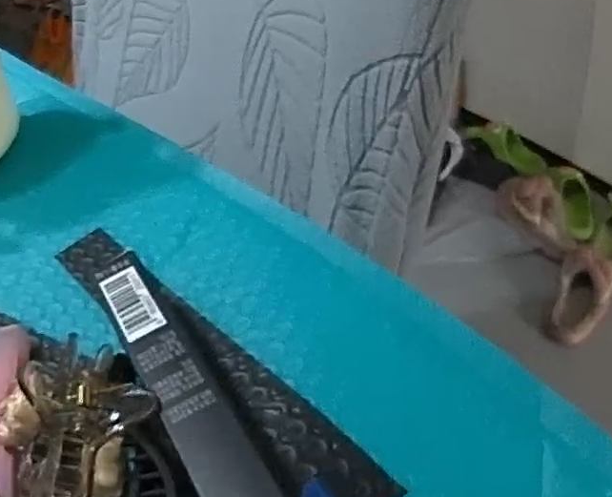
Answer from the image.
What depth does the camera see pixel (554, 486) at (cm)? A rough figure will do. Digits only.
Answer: 15
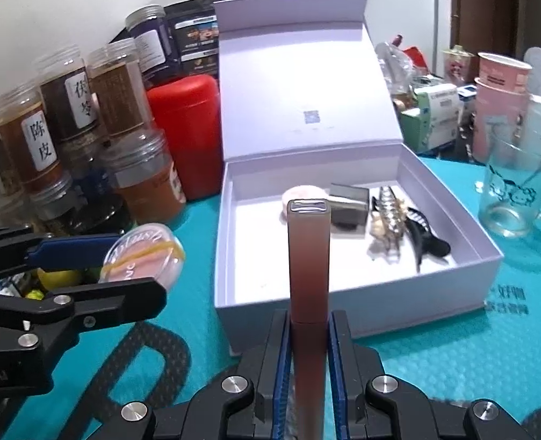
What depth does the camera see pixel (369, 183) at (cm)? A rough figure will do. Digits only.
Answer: 42
